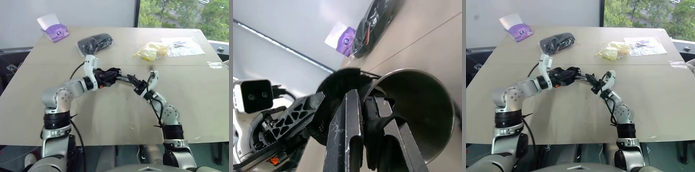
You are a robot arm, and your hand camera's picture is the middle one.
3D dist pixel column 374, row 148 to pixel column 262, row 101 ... 14.8 cm.
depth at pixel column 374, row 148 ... 6.2 cm.
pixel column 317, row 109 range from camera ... 12.4 cm.
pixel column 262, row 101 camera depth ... 16.2 cm.
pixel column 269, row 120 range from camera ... 15.7 cm.
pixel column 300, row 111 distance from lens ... 12.8 cm.
